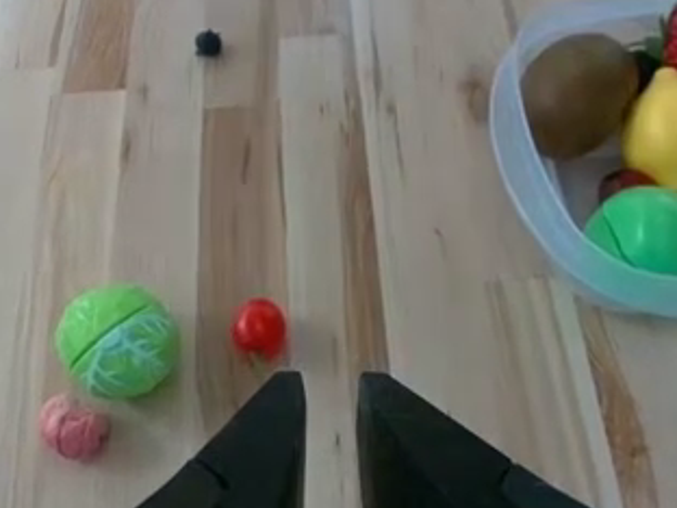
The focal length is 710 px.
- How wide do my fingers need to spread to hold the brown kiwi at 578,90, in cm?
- roughly 5.3 centimeters
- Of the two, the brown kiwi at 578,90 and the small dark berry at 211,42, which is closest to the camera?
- the brown kiwi
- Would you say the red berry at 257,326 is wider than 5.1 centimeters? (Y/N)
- N
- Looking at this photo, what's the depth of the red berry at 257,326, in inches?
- roughly 11.8 inches
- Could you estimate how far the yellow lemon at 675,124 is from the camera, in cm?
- roughly 30.5 centimeters
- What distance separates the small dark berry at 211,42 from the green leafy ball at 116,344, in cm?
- roughly 19.9 centimeters
